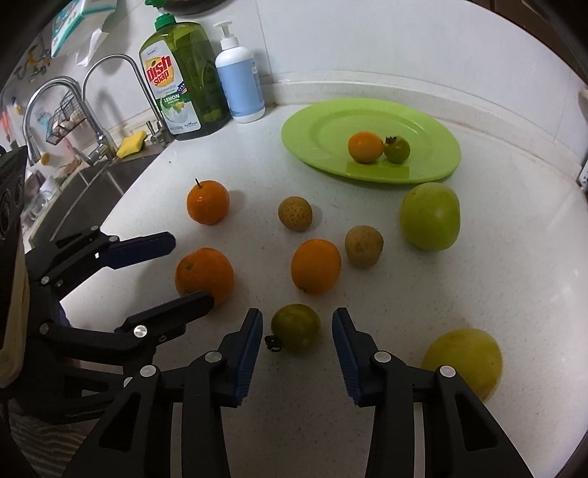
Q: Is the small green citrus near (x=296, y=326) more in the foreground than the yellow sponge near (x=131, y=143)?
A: yes
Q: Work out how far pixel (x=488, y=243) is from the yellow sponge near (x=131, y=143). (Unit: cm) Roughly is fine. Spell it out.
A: sixty-nine centimetres
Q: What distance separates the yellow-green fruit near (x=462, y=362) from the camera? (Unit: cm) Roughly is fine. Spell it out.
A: seven centimetres
